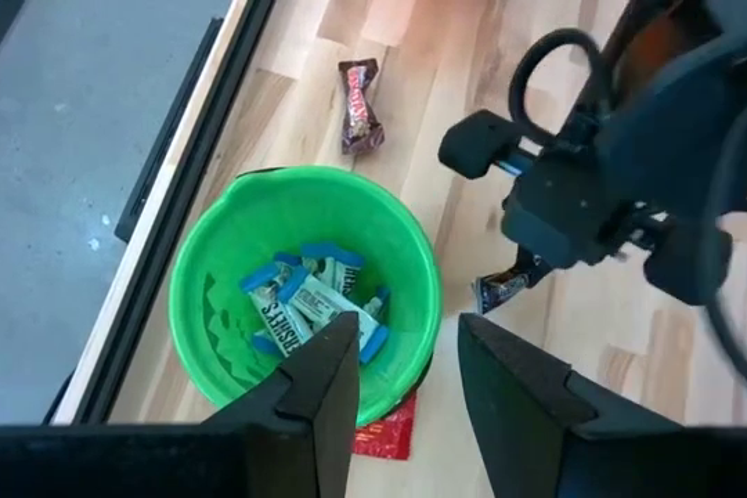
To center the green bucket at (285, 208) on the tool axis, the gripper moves 2.8 inches left and 1.0 inches down.
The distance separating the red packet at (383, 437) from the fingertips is 12.0 inches.
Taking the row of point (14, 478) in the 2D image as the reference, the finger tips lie above it.
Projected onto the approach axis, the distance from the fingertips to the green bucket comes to 8.6 inches.
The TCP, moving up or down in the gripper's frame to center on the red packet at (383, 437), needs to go 8.8 inches down.
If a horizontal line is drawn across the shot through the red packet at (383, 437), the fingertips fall above it.
